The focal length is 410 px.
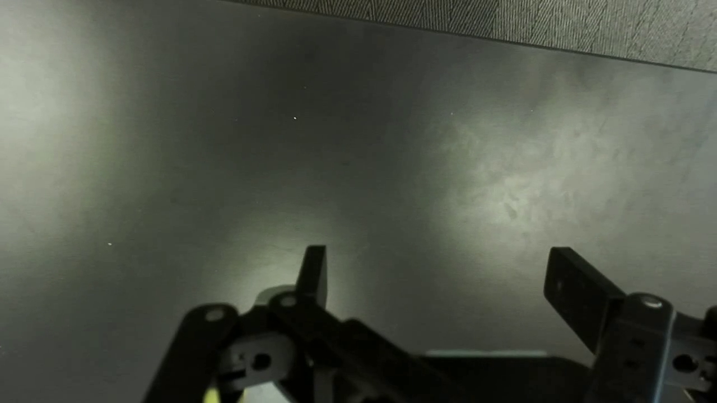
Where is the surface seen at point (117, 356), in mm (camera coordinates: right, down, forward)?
(-264, 166, 447)

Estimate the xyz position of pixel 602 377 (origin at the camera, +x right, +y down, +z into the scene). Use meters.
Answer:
(0.046, 0.033, 0.078)

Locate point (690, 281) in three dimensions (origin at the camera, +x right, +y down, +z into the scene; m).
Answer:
(0.408, 0.096, 0.509)

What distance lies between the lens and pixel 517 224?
17.47 inches

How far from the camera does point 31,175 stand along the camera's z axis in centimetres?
36.0

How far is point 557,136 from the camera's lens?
1.334 ft

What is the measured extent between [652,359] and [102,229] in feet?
1.407

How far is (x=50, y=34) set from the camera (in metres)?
0.320

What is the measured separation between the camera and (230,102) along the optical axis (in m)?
0.357

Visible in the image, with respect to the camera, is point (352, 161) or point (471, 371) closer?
point (471, 371)

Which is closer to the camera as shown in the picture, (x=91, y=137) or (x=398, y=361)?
(x=398, y=361)

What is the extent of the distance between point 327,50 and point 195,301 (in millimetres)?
287

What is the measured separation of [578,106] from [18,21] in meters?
0.480

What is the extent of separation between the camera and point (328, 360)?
9.0cm

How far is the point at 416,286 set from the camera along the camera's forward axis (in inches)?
18.11

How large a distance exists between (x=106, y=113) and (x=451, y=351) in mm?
444

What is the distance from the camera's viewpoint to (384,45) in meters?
0.353

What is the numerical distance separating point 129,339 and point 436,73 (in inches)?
16.40

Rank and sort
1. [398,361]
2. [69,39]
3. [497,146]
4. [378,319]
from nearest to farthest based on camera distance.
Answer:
[398,361] < [69,39] < [497,146] < [378,319]

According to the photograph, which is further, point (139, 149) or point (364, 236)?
point (364, 236)

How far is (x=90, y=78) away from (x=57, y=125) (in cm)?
5.1

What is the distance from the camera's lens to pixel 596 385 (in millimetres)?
75

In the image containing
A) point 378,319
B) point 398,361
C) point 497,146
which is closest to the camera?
point 398,361
